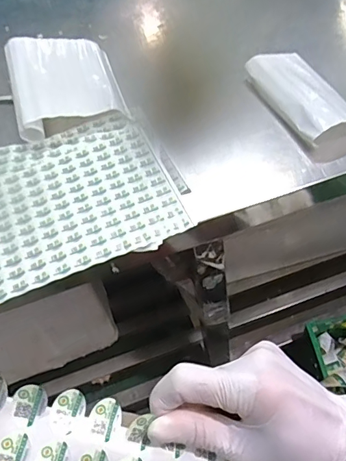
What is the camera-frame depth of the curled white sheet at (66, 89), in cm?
72.0
